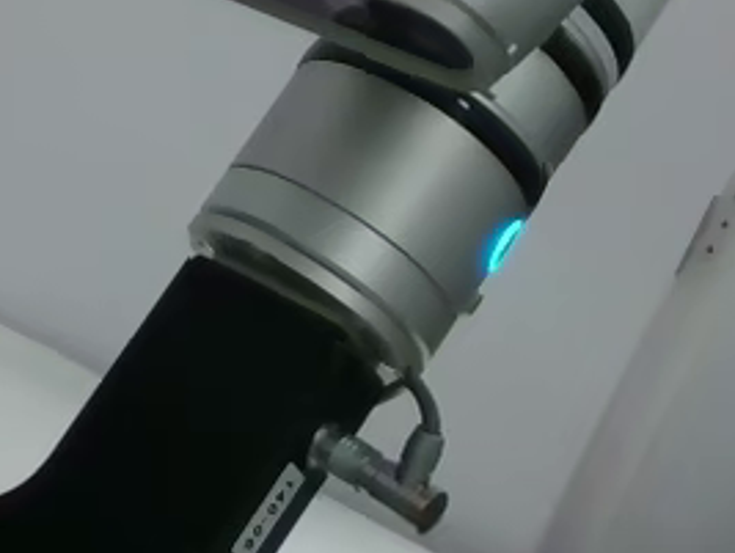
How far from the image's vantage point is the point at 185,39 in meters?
0.862

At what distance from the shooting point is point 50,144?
87.7cm

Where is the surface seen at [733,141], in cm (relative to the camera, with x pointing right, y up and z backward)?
(17.8, 6.6, -85.8)

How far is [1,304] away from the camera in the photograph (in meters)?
0.892

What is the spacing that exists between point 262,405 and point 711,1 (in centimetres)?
58.1

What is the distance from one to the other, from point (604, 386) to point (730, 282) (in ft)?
0.273

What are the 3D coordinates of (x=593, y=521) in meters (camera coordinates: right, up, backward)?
(0.119, -0.131, -0.912)

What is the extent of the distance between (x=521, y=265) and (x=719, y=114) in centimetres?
12.0

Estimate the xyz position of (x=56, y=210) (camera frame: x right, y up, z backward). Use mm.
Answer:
(-165, 36, -882)

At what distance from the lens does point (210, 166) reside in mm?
872

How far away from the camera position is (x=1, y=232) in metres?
0.886

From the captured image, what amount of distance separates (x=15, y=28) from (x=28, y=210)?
0.316 ft

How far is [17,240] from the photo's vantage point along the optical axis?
0.886 metres

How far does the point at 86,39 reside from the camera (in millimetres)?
866

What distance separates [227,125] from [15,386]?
7.15 inches

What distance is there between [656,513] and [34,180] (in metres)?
0.374

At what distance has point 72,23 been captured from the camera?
0.865 metres

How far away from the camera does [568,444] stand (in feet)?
2.907
